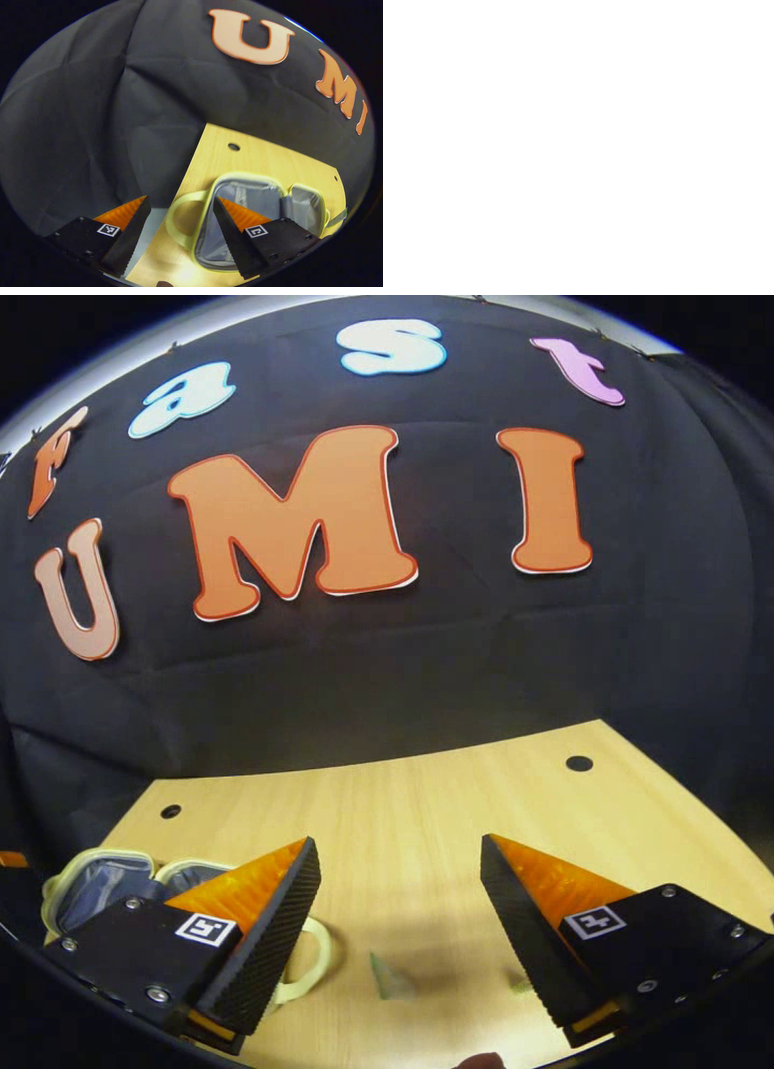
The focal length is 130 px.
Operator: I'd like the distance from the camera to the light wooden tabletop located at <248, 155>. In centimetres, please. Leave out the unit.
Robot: 45
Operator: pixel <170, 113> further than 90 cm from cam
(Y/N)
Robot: N.
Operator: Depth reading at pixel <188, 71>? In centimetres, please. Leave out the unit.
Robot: 46
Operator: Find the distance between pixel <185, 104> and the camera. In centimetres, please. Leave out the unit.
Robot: 56
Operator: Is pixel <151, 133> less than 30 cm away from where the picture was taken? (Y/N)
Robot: N.
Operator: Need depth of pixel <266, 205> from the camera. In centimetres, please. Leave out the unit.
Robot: 24
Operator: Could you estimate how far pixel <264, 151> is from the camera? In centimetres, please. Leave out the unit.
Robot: 49
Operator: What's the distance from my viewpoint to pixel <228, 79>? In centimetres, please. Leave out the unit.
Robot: 45
